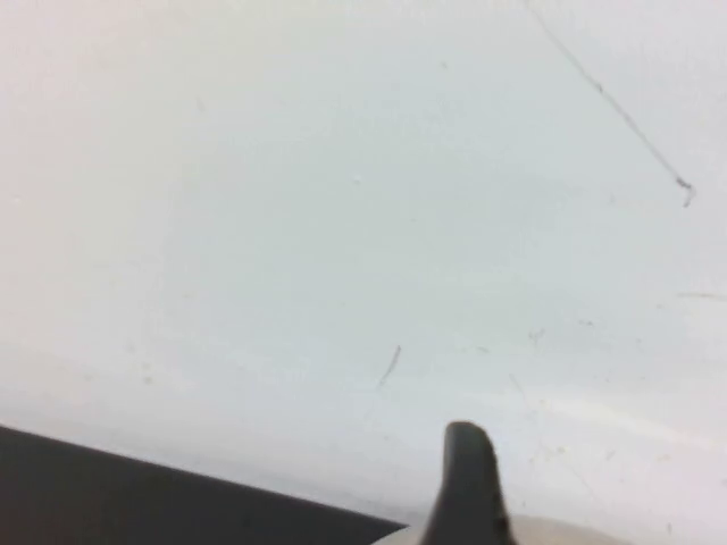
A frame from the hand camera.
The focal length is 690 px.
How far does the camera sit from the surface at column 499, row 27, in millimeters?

247mm.

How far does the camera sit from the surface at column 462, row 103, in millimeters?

258mm.

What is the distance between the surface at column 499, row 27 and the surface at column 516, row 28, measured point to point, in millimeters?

6mm.

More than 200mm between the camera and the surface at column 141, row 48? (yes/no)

Yes.

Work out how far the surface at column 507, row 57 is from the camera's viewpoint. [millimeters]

250mm.

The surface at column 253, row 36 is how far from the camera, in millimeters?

269mm.

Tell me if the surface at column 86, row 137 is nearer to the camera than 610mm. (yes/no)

Yes.

